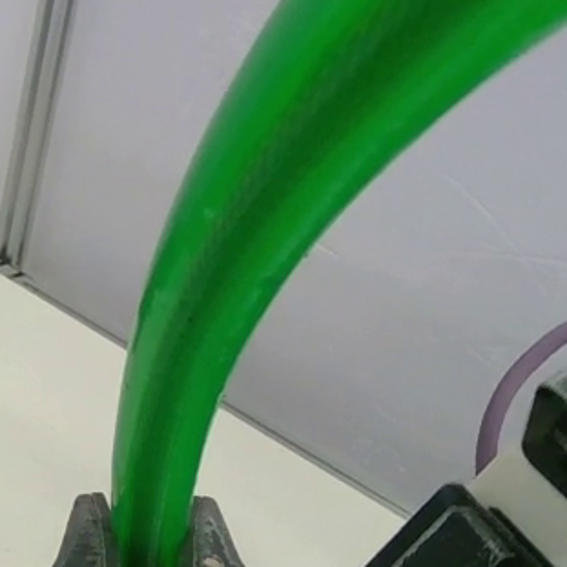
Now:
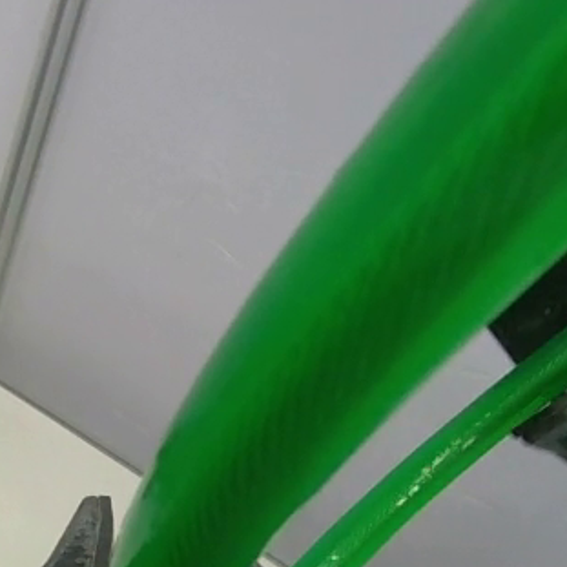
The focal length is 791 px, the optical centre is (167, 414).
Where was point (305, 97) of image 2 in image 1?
out of view
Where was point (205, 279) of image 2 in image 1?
hidden
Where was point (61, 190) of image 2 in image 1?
[90, 78]
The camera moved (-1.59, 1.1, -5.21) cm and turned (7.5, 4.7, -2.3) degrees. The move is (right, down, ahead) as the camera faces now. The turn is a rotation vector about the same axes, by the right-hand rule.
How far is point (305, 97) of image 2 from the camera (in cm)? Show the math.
Same point in image 1: out of view, so can't triangulate
Depth ≈ 77.7 cm
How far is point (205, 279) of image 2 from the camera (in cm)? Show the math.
Same point in image 1: hidden, so can't triangulate
Depth ≈ 87.0 cm
